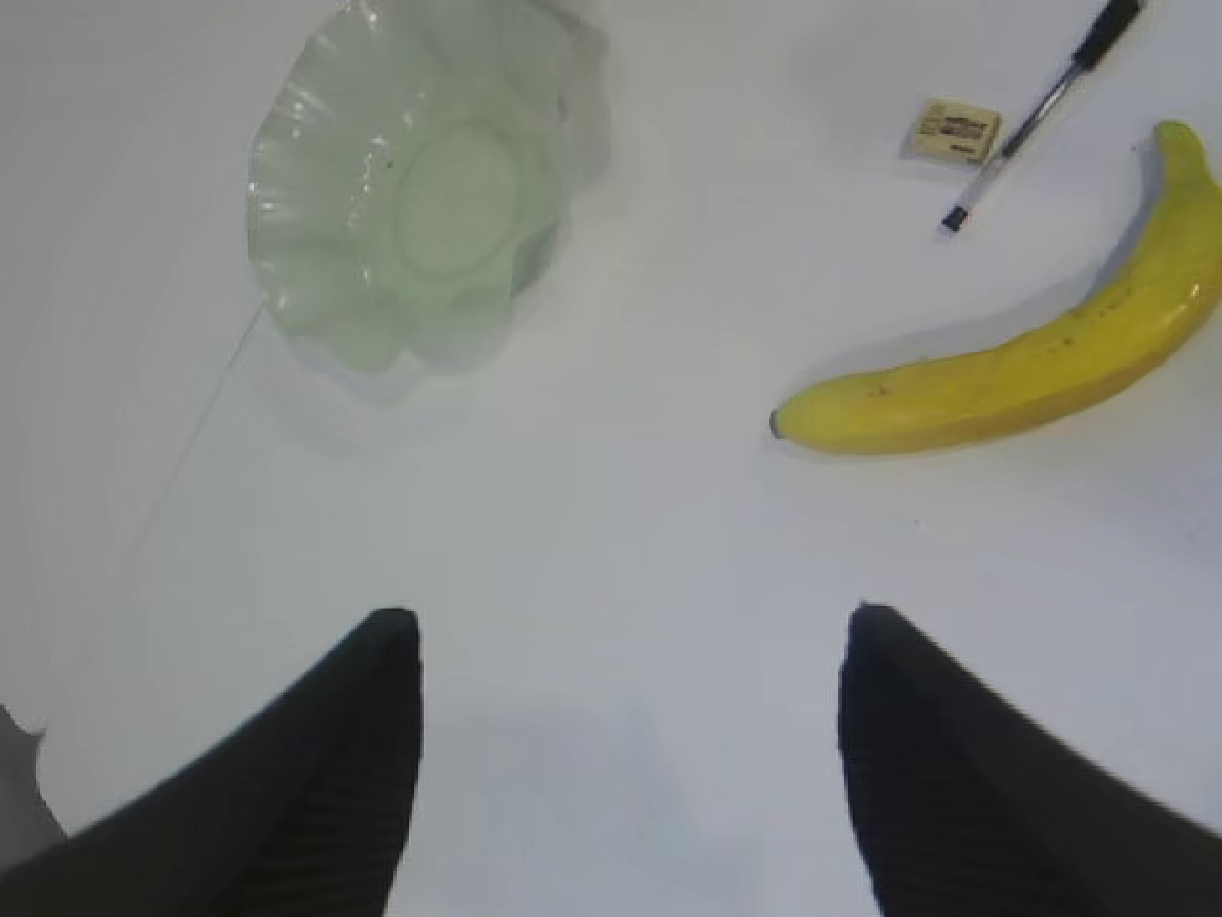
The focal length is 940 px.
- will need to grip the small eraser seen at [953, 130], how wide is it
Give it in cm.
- My estimate is 3 cm.
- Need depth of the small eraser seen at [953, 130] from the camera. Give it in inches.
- 16 in, roughly.
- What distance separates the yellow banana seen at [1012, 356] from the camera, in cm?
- That's 36 cm.
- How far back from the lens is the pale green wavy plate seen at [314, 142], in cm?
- Roughly 54 cm from the viewpoint.
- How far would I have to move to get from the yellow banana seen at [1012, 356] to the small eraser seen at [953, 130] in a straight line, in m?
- 0.11 m or so.
